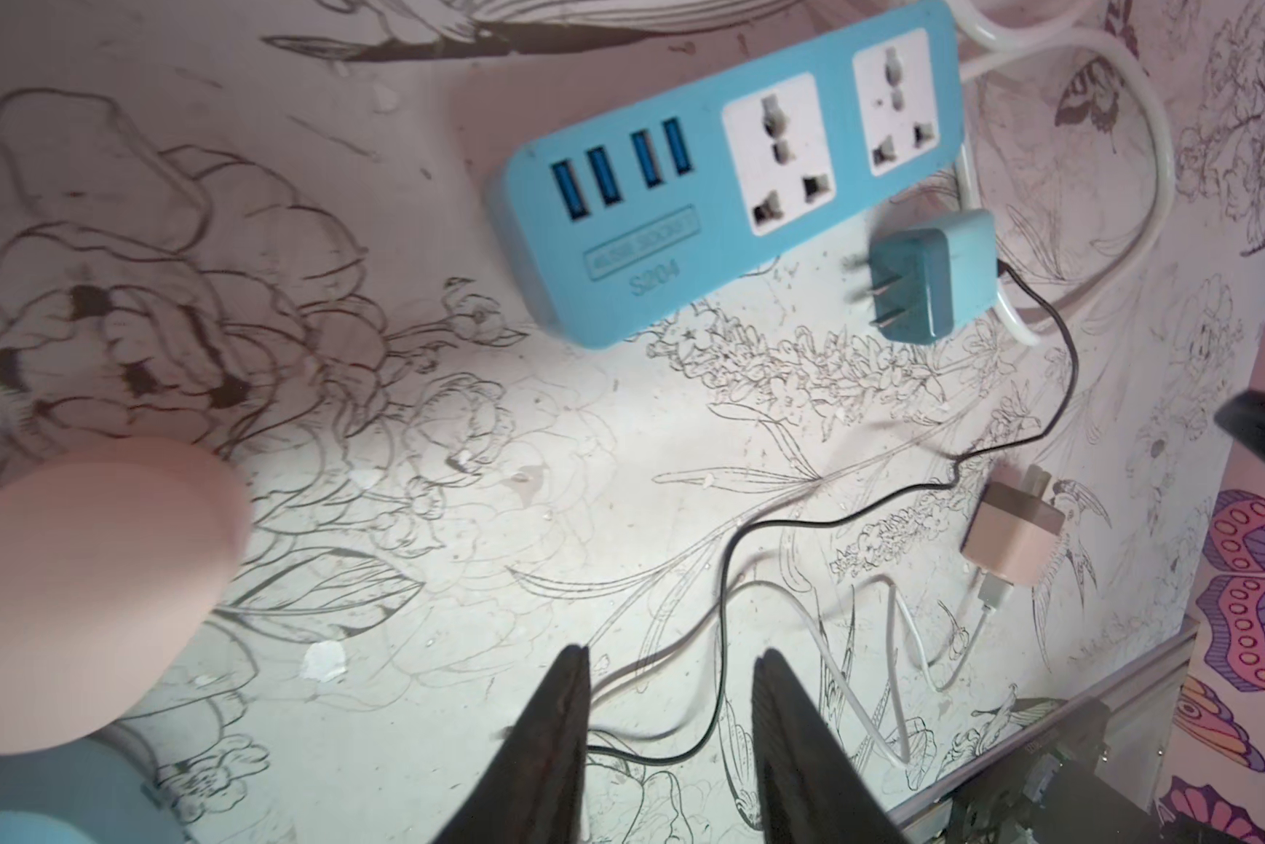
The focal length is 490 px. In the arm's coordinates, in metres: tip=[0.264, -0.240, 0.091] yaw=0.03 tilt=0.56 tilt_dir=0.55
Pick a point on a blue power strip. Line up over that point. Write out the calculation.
Blue power strip: pixel (628, 223)
Spot straight below the gripper: (561, 516)
Error right in the picture ≈ 0.012 m
Error up in the picture ≈ 0.085 m
Picture right, in the arm's axes = (cos(yaw), sin(yaw)) = (cos(0.03), sin(0.03)) = (1.000, 0.030)
Picture up, in the arm's axes = (-sin(yaw), cos(yaw)) = (-0.030, 1.000)
Move = error right × picture right + error up × picture up = 0.012 × (1.000, 0.030) + 0.085 × (-0.030, 1.000) = (0.009, 0.085) m
Goal = tip + move = (0.264, -0.240) + (0.009, 0.085) = (0.273, -0.155) m
Length of the move = √(0.009² + 0.085²) = 0.085 m
Lined up before moving (within 0.02 m)? 0.085 ≥ 0.02, so no
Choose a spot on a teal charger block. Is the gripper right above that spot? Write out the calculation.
Teal charger block: pixel (934, 269)
Spot straight below the gripper: (561, 516)
Error right in the picture ≈ 0.139 m
Error up in the picture ≈ 0.076 m
Picture right, in the arm's axes = (cos(yaw), sin(yaw)) = (cos(0.03), sin(0.03)) = (1.000, 0.030)
Picture up, in the arm's axes = (-sin(yaw), cos(yaw)) = (-0.030, 1.000)
Move = error right × picture right + error up × picture up = 0.139 × (1.000, 0.030) + 0.076 × (-0.030, 1.000) = (0.137, 0.080) m
Goal = tip + move = (0.264, -0.240) + (0.137, 0.080) = (0.401, -0.160) m
Length of the move = √(0.137² + 0.080²) = 0.159 m
Lined up (within 0.02 m)? 0.159 ≥ 0.02, so no
